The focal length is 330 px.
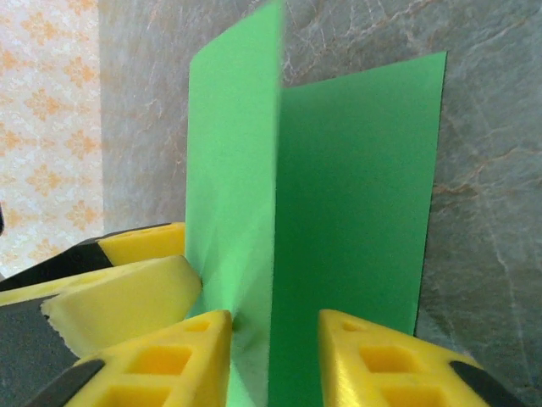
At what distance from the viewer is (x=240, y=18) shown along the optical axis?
7.21 inches

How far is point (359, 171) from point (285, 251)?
50mm

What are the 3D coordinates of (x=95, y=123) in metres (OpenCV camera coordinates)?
(-0.356, -0.154, 0.653)

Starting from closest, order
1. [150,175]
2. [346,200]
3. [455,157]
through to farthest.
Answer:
[455,157] → [346,200] → [150,175]

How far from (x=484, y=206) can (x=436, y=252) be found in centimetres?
1.9

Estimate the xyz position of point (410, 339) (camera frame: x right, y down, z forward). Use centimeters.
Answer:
(3.0, 3.1, 7.3)

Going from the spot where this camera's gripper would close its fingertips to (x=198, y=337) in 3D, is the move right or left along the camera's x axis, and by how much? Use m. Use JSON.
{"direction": "left", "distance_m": 0.017}

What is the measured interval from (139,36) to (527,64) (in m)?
0.393

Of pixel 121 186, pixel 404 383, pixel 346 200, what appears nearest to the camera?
pixel 404 383

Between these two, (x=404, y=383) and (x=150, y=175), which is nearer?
(x=404, y=383)

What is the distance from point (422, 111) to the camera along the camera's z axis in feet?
0.318

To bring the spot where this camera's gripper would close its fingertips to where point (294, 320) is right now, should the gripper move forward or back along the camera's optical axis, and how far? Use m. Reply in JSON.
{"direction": "forward", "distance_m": 0.045}

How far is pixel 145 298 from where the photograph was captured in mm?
97

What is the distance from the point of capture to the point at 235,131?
0.326ft

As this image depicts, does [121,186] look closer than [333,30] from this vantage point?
No

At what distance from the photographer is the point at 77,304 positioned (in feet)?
0.282

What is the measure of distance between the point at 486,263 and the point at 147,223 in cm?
33.9

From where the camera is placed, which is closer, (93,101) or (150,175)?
(150,175)

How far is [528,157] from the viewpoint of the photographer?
7.6cm

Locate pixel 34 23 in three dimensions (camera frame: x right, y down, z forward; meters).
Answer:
(-0.441, -0.325, 0.603)

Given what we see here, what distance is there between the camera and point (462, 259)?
89 millimetres

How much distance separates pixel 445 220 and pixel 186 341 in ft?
0.245

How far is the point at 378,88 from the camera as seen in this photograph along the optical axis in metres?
0.109

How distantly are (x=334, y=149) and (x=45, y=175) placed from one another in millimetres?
664

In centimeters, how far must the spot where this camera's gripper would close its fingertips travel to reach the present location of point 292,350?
5.3

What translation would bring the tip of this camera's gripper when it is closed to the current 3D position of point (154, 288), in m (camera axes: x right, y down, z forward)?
(-0.037, -0.009, 0.006)

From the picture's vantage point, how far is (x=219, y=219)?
0.346 feet
